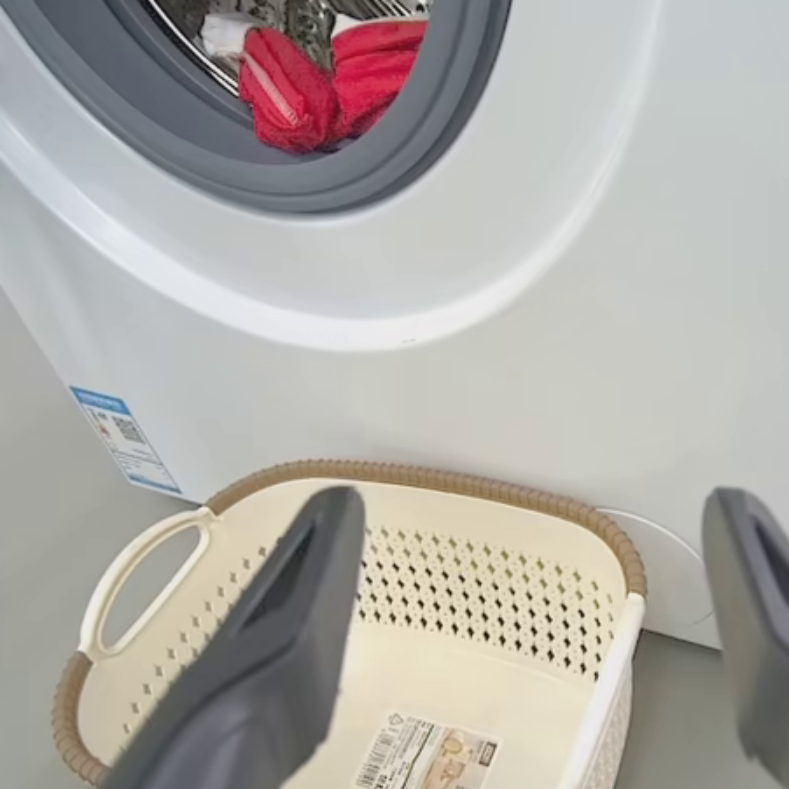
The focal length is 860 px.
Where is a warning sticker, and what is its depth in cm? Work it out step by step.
Location: (431, 761)
Endpoints: (371, 746), (483, 781)
Size in the image = √((483 − 371)² + (781 − 746)²) = 117 px
True size ≈ 7.1 cm
Distance from the camera = focal length × true size ÷ size in the image = 860 × 7.1 ÷ 117 = 52.2 cm
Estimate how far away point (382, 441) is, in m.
0.524
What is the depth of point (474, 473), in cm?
50.4
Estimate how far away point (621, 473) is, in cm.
44.5
